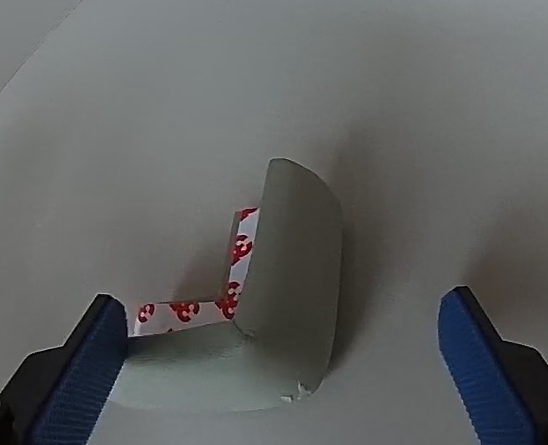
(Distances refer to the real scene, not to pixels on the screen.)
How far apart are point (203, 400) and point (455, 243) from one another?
8.1 cm

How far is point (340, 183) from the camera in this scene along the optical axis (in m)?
0.162

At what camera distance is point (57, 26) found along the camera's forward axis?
0.311 meters

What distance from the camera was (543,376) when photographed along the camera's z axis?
3.26 inches

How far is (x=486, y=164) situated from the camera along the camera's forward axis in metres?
0.144

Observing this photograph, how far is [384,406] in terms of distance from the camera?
0.406 feet

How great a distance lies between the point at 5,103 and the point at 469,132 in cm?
27.2

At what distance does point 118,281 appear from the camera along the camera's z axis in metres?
0.179

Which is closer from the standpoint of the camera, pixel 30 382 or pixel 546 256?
pixel 30 382

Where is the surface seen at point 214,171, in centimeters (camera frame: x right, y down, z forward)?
(-2.2, -1.9, 18.6)

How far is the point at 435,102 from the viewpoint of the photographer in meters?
0.162

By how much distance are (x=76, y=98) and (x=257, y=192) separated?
0.453 feet

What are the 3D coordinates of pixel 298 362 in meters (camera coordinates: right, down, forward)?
(0.006, 0.034, 0.120)

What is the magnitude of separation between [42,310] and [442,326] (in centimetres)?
15.0

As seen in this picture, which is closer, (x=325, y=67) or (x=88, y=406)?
(x=88, y=406)

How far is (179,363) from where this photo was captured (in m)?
0.114

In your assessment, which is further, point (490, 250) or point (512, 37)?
point (512, 37)

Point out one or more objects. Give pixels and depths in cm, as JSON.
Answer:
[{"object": "worktop", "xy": [533, 109], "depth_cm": 14.5}, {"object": "grey L-shaped corner guard", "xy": [283, 284], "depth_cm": 11.8}]
